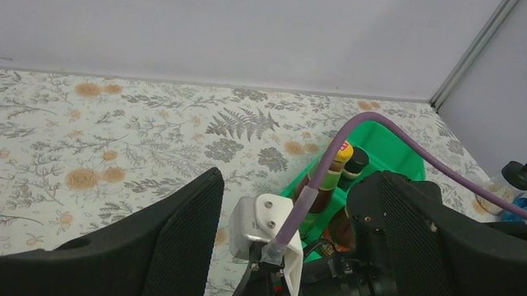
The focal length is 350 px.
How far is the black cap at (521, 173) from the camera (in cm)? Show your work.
True span ≈ 5.4 cm
Opposite edges: (519, 163), (524, 189)
Apparent span = √((524 - 519)² + (189 - 163)²) = 26 px
Depth = focal length · true span / apparent span = 350 · 5.4 / 26 = 72.7 cm
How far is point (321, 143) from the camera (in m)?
0.740
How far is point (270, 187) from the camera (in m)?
0.607
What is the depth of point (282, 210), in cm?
26.3
